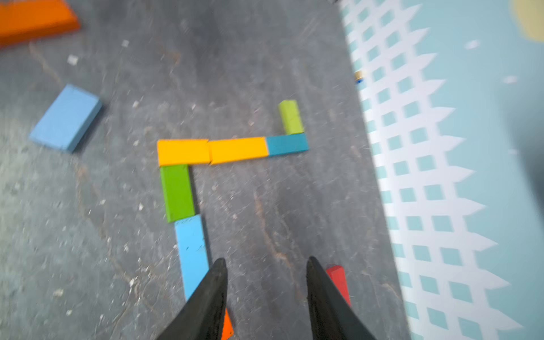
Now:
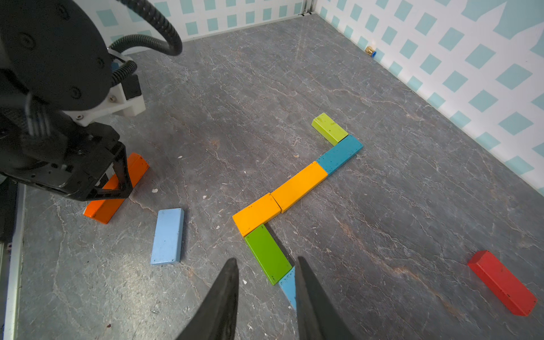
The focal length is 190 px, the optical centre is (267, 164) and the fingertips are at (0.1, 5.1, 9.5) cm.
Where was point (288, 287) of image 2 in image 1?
[182, 229]
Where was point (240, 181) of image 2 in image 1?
[183, 112]
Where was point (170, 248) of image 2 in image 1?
[64, 133]
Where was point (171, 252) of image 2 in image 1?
[64, 138]
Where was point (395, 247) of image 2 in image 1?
[286, 238]
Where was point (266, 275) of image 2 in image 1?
[166, 211]
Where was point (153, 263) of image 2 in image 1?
[32, 138]
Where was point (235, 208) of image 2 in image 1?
[164, 135]
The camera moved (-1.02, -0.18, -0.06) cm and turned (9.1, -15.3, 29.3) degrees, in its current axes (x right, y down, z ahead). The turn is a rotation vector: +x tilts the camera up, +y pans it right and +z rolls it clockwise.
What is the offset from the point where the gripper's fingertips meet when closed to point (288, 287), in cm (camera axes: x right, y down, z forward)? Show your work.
Same point in image 1: (182, 229)
Lens distortion: small
With the camera's turn undone = (182, 229) rotated by (-9.1, 15.3, -29.3) degrees = (281, 281)
Disparity in x = 281 - 288 = -7 px, too small to triangulate
Depth ~ 21.7 cm
Right of the camera ~ 2.4 cm
Down from the camera ~ 13.1 cm
Offset = (right, down, depth) - fingertips = (2.4, 13.1, 21.7) - (0.1, 5.1, 9.5) = (2.3, 8.0, 12.2) cm
Between the fingers? no
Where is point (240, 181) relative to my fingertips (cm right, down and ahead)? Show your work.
Same point in image 1: (183, 112)
Lens distortion: small
With the camera's turn undone = (183, 112) rotated by (-9.1, 15.3, -29.3) degrees = (232, 176)
Disparity in x = 232 - 240 = -8 px, too small to triangulate
Depth ~ 29.3 cm
Right of the camera ~ -4.2 cm
Down from the camera ~ 2.4 cm
Offset = (right, down, depth) - fingertips = (-4.2, 2.4, 29.3) - (0.1, 5.1, 9.5) = (-4.3, -2.7, 19.8) cm
Between the fingers? no
